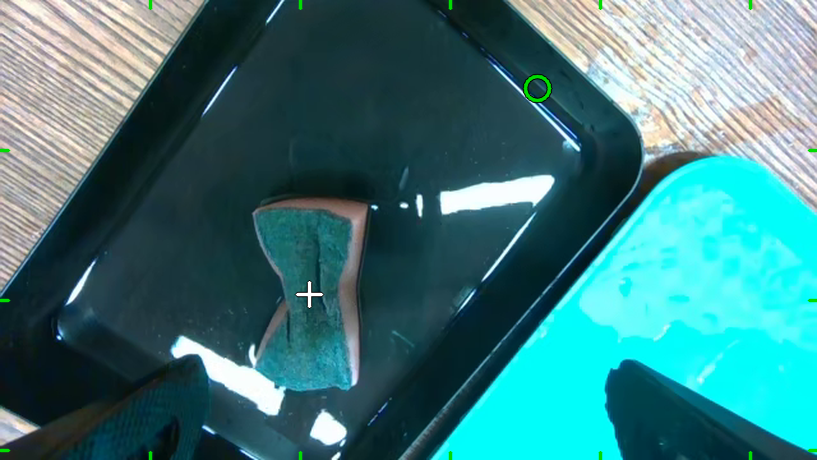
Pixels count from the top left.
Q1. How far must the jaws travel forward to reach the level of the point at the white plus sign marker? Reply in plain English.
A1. To be level with the point at the white plus sign marker, the gripper must still advance 0.090 m.

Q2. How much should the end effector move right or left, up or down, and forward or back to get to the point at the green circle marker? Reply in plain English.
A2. In the end effector's own frame, reaching the point at the green circle marker takes a move of 0.065 m to the right, 0.045 m up and 0.150 m forward.

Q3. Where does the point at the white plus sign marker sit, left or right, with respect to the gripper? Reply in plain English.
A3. To grasp the point at the white plus sign marker, the jaws have to slide left.

